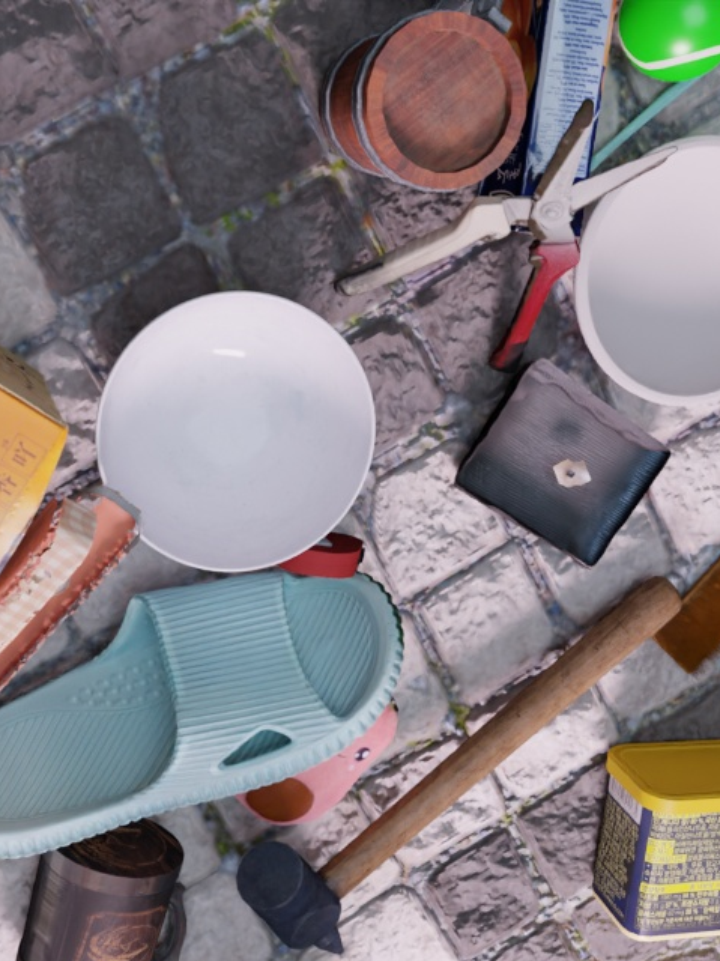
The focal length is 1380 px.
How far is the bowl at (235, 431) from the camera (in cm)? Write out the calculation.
Endpoints: (235, 291), (235, 572)
Physical span: about 14.9 cm
Span in the image = 572 - 291 = 281 px
Distance from the camera = focal length * physical span / span in the image = 1380 * 14.9 / 281 = 73.2 cm
